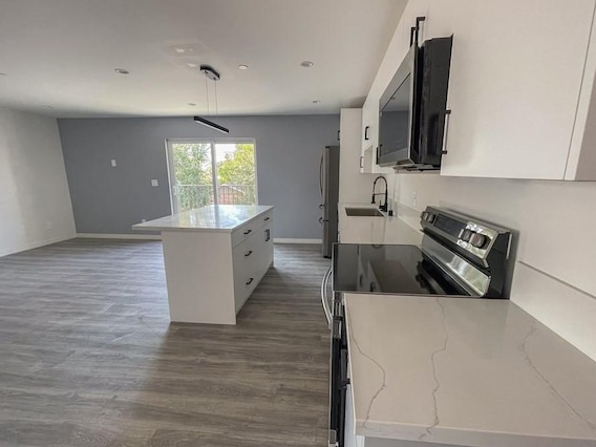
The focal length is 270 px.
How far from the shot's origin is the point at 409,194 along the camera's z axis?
2.27 m

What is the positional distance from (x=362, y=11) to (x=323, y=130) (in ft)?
10.3

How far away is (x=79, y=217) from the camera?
19.1 feet

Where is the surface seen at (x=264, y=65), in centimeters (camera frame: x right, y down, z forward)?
(-30, -149, 260)

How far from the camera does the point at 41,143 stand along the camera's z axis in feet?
17.1

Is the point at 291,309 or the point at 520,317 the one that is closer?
the point at 520,317

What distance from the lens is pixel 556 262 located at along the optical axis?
0.69 metres

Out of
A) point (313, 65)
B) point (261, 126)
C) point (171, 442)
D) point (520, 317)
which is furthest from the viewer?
point (261, 126)

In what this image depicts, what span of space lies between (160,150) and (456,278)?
5.66 m

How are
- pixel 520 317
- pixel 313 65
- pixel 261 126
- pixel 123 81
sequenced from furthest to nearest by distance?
1. pixel 261 126
2. pixel 123 81
3. pixel 313 65
4. pixel 520 317

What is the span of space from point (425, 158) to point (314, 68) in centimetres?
219

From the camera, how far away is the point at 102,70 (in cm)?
283

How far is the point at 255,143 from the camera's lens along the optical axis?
16.5ft

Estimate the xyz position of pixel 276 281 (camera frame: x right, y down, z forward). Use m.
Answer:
(-0.26, 0.73, 3.35)

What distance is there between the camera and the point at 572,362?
0.57 meters

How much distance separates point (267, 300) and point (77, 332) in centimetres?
162

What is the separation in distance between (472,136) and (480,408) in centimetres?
61

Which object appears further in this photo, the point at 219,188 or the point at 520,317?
the point at 219,188

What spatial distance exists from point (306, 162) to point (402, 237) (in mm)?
3384

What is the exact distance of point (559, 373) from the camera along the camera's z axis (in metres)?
0.54

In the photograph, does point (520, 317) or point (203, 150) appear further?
point (203, 150)

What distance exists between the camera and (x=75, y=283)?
3.42m

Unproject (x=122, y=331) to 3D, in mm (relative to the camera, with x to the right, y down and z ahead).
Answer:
(-1495, 923, 2369)
